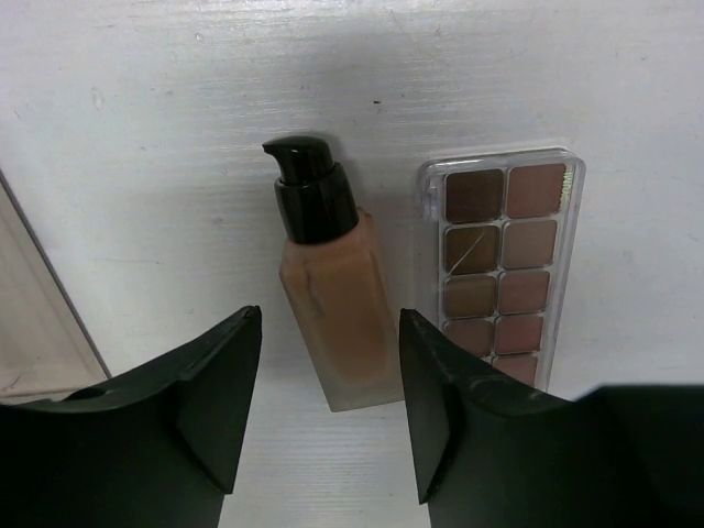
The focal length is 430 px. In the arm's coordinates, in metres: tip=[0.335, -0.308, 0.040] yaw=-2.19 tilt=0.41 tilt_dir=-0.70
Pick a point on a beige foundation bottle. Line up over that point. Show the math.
Beige foundation bottle: pixel (331, 264)
Where the gripper would land: (328, 316)
Gap right in the picture ≈ 0.002 m
Gap up in the picture ≈ 0.023 m
Picture right, in the arm's axes = (cos(yaw), sin(yaw)) = (cos(-2.19), sin(-2.19)) = (-0.580, -0.814)
Picture up, in the arm's axes = (-sin(yaw), cos(yaw)) = (0.814, -0.580)
Move = gap right · picture right + gap up · picture up = 0.002 · (-0.580, -0.814) + 0.023 · (0.814, -0.580) = (0.018, -0.015) m
New position = tip + move = (0.335, -0.308) + (0.018, -0.015) = (0.353, -0.323) m
Length of the move = √(0.018² + (-0.015)²) = 0.023 m
Lined up before the move (within 0.02 m)? 0.023 ≥ 0.02, so no
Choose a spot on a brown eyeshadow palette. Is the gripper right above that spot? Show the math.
Brown eyeshadow palette: pixel (495, 235)
Where the gripper would land: (328, 316)
Gap right in the picture ≈ 0.060 m
Gap up in the picture ≈ 0.022 m
Picture right, in the arm's axes = (cos(yaw), sin(yaw)) = (cos(-2.19), sin(-2.19)) = (-0.580, -0.814)
Picture up, in the arm's axes = (-sin(yaw), cos(yaw)) = (0.814, -0.580)
Move = gap right · picture right + gap up · picture up = 0.060 · (-0.580, -0.814) + 0.022 · (0.814, -0.580) = (-0.017, -0.062) m
New position = tip + move = (0.335, -0.308) + (-0.017, -0.062) = (0.318, -0.370) m
Length of the move = √((-0.017)² + (-0.062)²) = 0.064 m
Lined up (within 0.02 m)? 0.064 ≥ 0.02, so no
